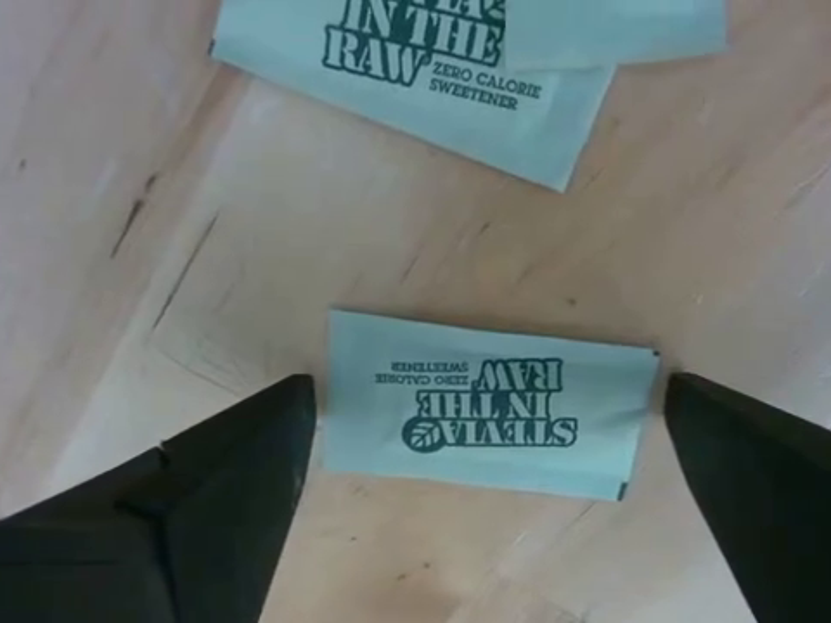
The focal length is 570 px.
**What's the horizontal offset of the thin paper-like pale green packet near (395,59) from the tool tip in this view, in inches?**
0.8 in left

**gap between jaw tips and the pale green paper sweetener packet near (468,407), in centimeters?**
about 0.7 cm

